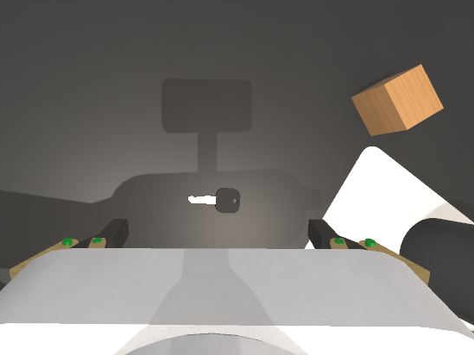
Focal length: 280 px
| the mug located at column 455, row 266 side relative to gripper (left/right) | right |
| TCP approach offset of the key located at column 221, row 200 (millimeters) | 66 |
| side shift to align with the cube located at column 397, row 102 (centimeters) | right by 14 |
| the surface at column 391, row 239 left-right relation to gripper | right |
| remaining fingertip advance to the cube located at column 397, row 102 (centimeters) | 8 |
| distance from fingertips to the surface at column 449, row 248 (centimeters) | 19 |
